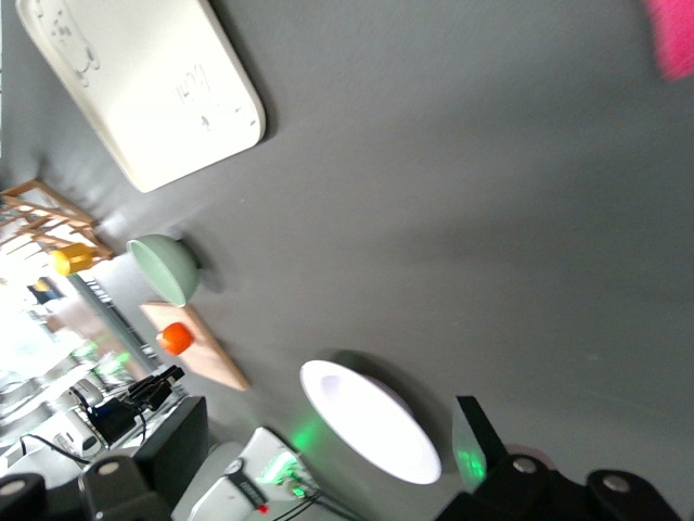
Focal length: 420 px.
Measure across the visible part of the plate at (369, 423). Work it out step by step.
Physical span ≈ 21.6 cm
Opposite edges: (302, 365), (440, 475)
Span in pixels = √((440 − 302)² + (475 − 365)²) = 176 px
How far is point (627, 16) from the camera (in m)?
0.182
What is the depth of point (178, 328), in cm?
91.7
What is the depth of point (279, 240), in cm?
47.9
